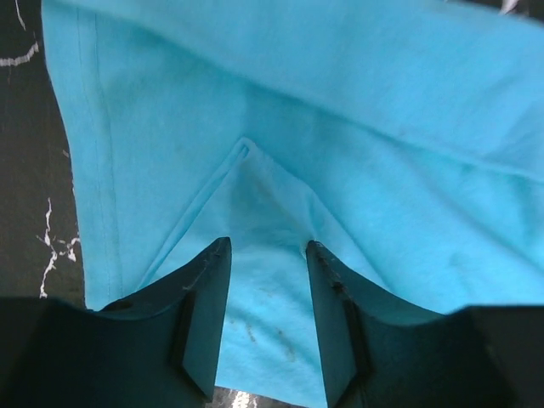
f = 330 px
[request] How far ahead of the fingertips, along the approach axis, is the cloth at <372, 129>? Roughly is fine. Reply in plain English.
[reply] 44 mm in the pointing direction.
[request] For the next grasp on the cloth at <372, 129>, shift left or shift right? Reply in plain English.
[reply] Right, that's it.
